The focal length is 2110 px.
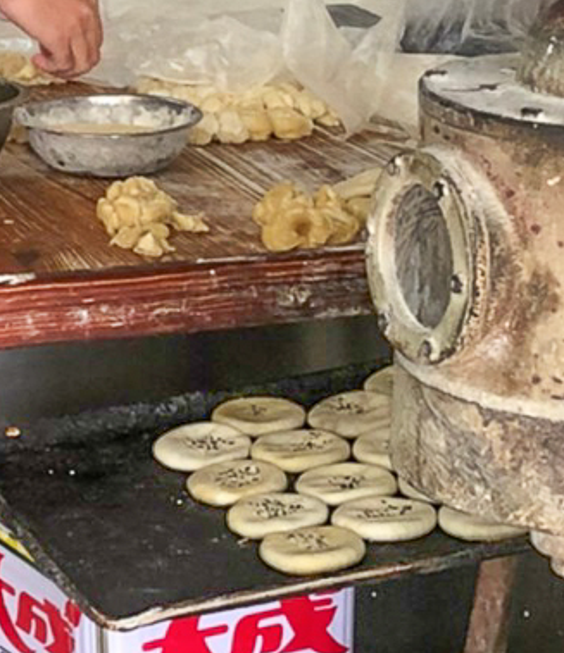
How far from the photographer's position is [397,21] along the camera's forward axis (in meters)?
2.60

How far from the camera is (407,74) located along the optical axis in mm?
2453

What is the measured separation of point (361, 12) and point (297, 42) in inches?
9.7

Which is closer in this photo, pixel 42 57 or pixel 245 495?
pixel 245 495

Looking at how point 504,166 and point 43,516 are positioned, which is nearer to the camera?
point 504,166

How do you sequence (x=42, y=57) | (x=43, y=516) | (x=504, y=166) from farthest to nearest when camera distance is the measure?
(x=42, y=57) > (x=43, y=516) > (x=504, y=166)

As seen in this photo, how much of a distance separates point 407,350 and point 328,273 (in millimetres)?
534

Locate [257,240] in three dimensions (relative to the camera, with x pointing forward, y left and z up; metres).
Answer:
(2.01, 0.02, 0.08)

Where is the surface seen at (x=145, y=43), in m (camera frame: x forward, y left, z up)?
(2.57, 0.17, 0.35)

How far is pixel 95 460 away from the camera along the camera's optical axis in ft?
6.03

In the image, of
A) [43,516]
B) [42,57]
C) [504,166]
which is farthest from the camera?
[42,57]

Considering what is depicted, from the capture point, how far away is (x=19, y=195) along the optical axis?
7.01 ft

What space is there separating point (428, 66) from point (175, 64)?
0.30 m

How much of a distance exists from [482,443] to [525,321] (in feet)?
0.32

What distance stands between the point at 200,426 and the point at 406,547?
0.83 ft

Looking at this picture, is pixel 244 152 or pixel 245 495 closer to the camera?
pixel 245 495

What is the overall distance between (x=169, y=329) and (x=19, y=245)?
0.18m

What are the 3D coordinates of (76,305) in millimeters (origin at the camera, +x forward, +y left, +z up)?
(1857, 181, 18)

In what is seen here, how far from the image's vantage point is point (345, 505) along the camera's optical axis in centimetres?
176

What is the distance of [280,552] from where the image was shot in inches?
65.0

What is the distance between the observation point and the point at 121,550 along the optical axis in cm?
167

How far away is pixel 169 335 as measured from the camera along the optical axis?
2050mm

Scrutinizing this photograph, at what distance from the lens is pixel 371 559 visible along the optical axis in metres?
1.69
